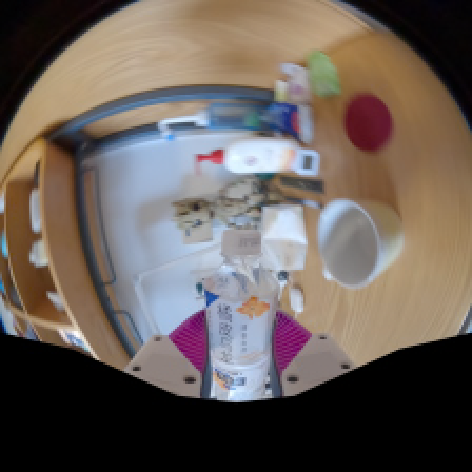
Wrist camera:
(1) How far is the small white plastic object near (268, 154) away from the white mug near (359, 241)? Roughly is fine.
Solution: Somewhere around 8 in.
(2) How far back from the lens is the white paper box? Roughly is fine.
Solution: Somewhere near 14 in.
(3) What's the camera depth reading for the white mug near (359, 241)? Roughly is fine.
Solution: 8 in or so.
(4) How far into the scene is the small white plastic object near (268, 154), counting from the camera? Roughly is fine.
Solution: It's about 12 in away.
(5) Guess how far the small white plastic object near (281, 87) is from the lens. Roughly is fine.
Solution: Around 11 in.
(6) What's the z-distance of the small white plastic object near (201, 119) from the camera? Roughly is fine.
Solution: About 12 in from the camera.
